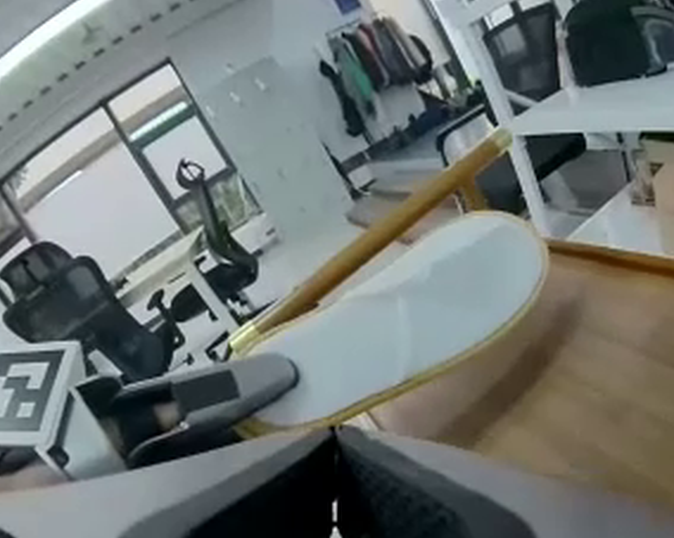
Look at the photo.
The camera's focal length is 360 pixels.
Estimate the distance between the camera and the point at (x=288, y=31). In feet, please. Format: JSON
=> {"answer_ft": 12.0}
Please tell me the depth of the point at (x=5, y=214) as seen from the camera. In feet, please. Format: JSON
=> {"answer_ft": 11.5}
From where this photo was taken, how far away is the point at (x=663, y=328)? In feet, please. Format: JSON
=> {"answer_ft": 0.7}
